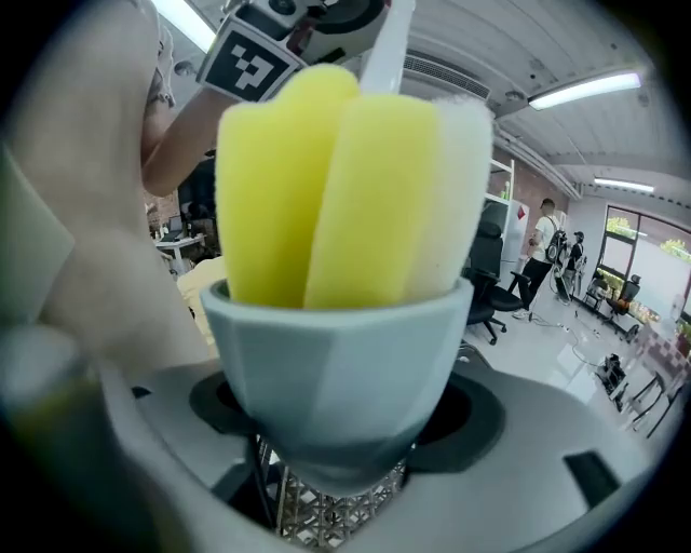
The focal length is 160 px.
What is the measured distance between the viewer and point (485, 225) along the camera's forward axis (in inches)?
56.46

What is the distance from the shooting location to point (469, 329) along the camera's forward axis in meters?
1.46

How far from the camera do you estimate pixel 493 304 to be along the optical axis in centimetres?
114.0

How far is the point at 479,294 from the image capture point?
1165mm

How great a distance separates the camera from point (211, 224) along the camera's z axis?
1980 mm

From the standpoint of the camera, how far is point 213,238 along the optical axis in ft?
6.73

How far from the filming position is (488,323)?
4.360 ft

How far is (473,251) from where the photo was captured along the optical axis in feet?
4.79

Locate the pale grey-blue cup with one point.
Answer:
[335, 355]

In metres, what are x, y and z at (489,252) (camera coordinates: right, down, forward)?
(1.627, -0.235, 1.448)

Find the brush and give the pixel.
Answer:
[347,183]
